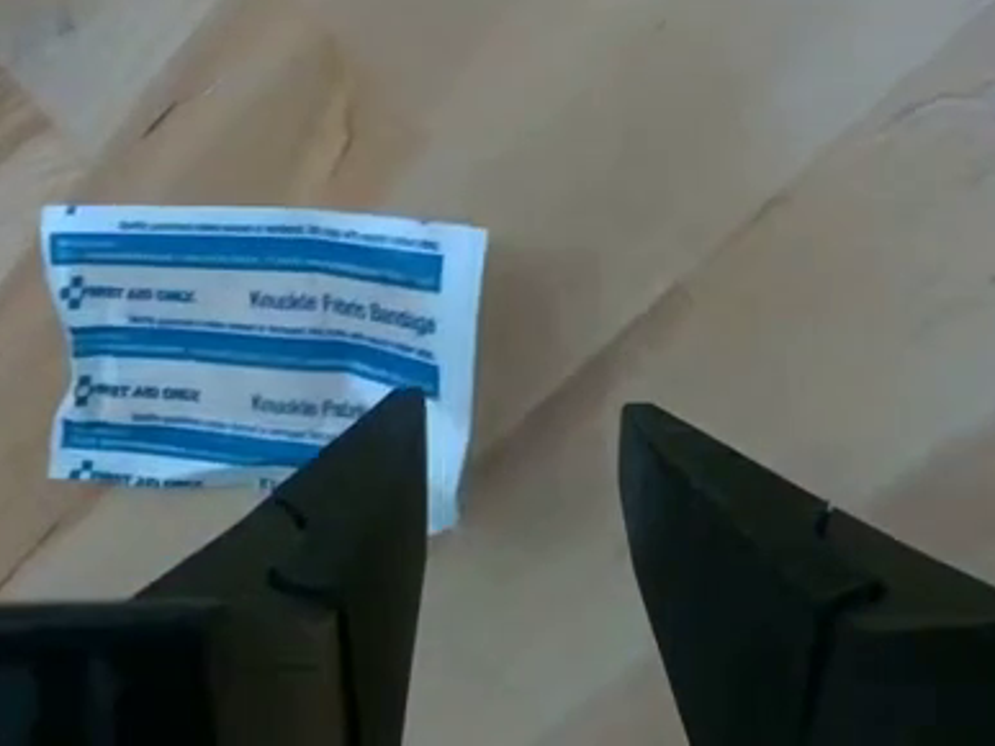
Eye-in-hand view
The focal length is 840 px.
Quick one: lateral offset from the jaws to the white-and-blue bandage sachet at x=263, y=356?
0.044 metres to the left.

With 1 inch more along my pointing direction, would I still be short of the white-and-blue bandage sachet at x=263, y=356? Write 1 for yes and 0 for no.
1

